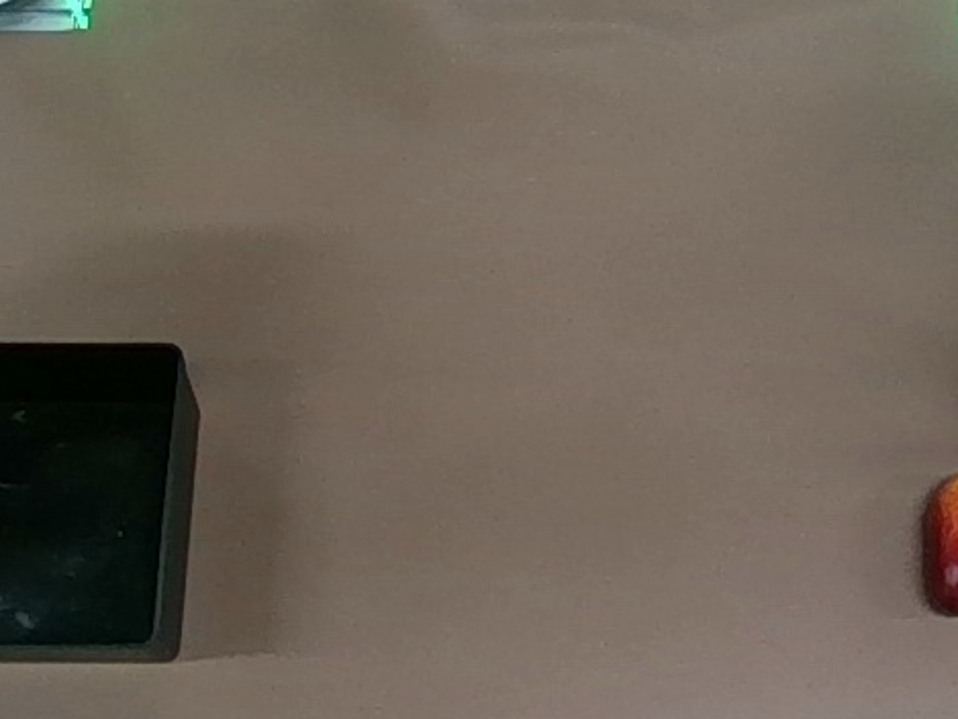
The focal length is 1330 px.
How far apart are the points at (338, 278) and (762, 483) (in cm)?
41.0
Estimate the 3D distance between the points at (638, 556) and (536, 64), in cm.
47.4
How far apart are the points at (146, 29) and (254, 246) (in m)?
0.258
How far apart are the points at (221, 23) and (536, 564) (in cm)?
60.6
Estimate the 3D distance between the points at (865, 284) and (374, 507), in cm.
47.1
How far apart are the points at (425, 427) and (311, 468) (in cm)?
10.2
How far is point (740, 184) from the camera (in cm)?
120.4
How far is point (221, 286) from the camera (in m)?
1.174
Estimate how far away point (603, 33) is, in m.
1.241
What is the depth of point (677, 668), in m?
1.062
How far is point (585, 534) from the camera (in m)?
1.099
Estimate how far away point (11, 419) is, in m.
1.123
